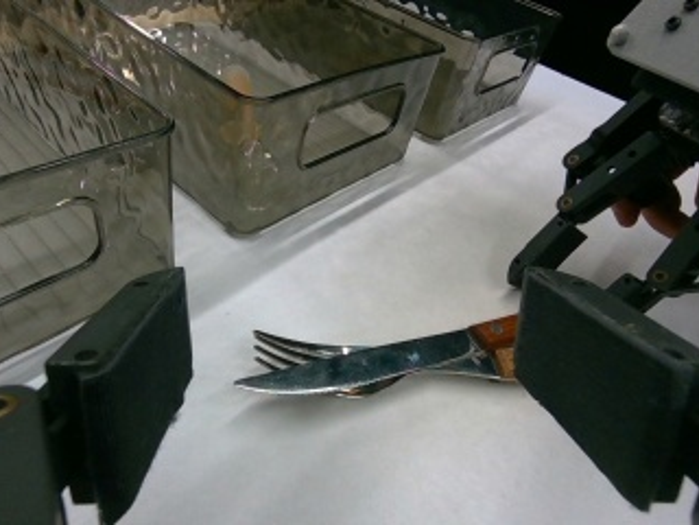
Prompt: Between the knife located at (x=368, y=366) and the spot at (x=632, y=491), what's closest to the camera?
Response: spot at (x=632, y=491)

Prompt: Measure the fork tines located at (x=285, y=348) to the spot at (x=647, y=493), straight line. I need it in cm. Leave out the unit.
Response: 14

Prompt: How much distance separates the camera from the fork tines located at (x=285, y=348)? I need it in cm. Leave out the unit.
Response: 20

Prompt: the depth at the spot at (x=647, y=493)? I need it in cm. Leave out the unit.
Response: 7

Prompt: Is it the spot at (x=464, y=453) or the spot at (x=31, y=300) that's farther from the camera?
Response: spot at (x=464, y=453)

Prompt: What's the distance from my viewpoint to the spot at (x=523, y=228)? I need it in cm. Leave out the unit.
Response: 30

